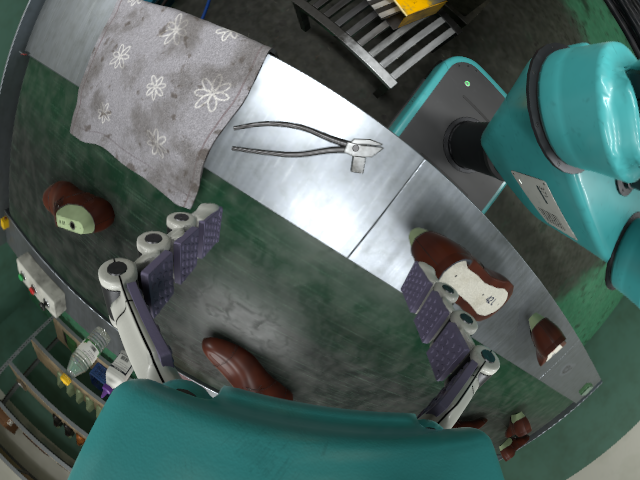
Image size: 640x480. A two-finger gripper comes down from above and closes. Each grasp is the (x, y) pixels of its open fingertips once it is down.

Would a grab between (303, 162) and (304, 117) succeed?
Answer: Yes

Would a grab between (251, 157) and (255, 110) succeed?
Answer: No

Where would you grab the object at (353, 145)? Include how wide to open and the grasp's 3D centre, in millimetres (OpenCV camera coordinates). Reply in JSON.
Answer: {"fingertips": [[300, 164], [308, 117]], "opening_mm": 70, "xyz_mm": [-22, -140, 348]}

